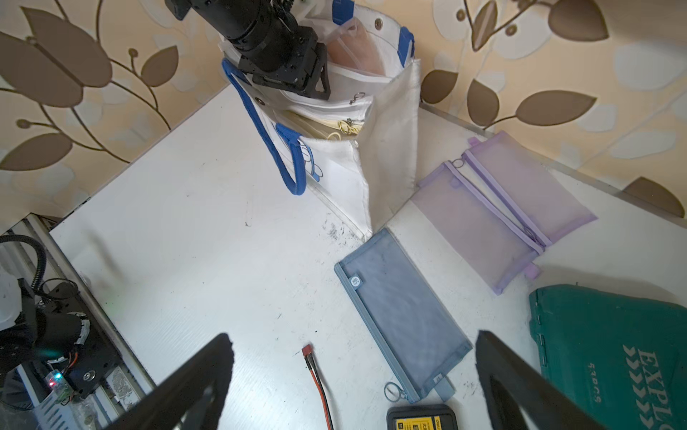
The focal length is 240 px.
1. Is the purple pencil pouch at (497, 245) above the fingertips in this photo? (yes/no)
yes
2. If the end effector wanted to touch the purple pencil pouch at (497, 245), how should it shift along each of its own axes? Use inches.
right 10.2 inches, then down 6.1 inches, then forward 11.7 inches
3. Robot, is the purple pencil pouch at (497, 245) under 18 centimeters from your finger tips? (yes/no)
no
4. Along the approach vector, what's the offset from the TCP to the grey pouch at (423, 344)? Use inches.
7.3 inches
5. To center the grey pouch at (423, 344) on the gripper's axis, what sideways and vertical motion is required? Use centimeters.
right 11.3 centimeters, then down 25.0 centimeters
